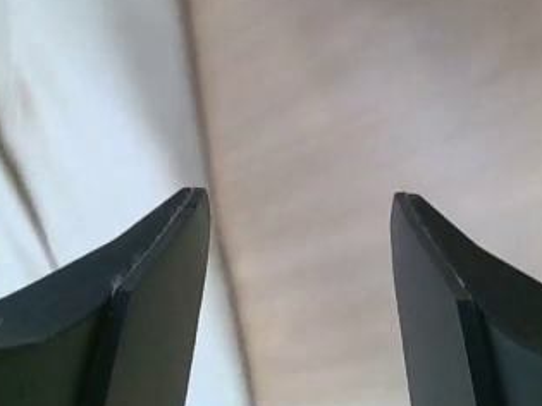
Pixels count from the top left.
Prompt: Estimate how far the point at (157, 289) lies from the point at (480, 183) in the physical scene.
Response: 11.8 cm

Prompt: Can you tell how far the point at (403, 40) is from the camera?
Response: 17.6 cm

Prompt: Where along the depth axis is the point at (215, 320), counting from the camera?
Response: 28.1 cm

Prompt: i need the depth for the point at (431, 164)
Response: 19.3 cm

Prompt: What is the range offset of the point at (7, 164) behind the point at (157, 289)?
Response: 18.4 cm

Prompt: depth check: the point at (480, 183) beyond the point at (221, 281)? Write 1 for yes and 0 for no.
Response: 0

